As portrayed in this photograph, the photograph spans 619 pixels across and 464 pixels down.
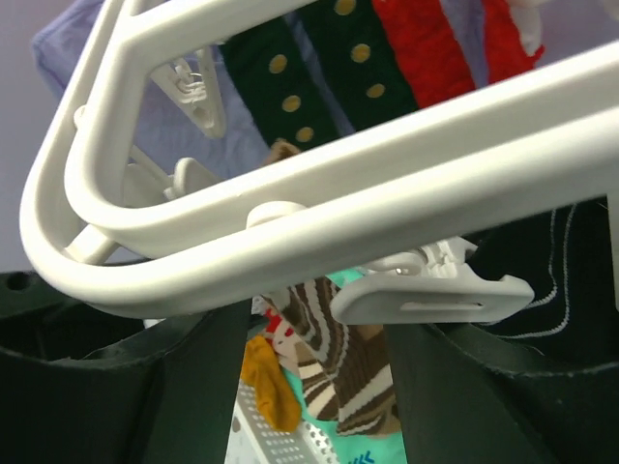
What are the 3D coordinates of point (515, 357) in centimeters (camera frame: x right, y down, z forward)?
(3.8, 2.3, 7.2)

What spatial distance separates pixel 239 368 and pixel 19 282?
0.301 feet

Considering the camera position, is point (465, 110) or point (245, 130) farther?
point (245, 130)

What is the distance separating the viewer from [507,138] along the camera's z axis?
69 mm

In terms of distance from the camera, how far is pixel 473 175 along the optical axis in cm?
6.3

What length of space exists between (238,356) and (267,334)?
0.44 m

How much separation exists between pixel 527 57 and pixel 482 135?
1.342 feet

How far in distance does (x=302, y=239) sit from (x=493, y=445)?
46 millimetres

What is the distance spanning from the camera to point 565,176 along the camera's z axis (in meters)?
0.06

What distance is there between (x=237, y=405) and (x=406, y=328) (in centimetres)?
41.9

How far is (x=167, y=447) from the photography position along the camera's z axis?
0.238 feet

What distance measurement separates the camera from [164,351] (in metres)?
0.07

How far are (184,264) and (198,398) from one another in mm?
36

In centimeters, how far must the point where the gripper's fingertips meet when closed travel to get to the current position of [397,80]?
32.6

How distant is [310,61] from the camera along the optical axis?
0.38 m

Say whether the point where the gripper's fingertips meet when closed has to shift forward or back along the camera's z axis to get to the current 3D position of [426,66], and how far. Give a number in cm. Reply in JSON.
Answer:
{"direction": "forward", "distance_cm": 24.2}

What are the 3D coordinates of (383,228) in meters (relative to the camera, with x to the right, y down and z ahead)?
(0.011, -0.002, 0.065)

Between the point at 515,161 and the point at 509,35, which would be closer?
the point at 515,161

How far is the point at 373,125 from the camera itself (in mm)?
444

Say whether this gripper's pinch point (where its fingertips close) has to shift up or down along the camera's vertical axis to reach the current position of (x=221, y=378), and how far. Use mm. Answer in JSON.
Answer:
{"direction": "down", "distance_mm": 22}

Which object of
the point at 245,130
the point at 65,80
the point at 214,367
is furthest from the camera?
the point at 245,130

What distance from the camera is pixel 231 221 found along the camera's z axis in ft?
0.24

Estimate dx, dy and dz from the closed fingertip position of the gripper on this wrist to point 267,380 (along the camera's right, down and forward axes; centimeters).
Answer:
(-6.4, 16.9, 34.8)

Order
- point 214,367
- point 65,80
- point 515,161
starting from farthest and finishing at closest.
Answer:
point 65,80
point 214,367
point 515,161

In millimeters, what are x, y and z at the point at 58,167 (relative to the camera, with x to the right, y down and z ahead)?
(-61, -17, 89)

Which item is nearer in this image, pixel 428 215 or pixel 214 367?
pixel 428 215

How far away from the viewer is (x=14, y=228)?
52.7 centimetres
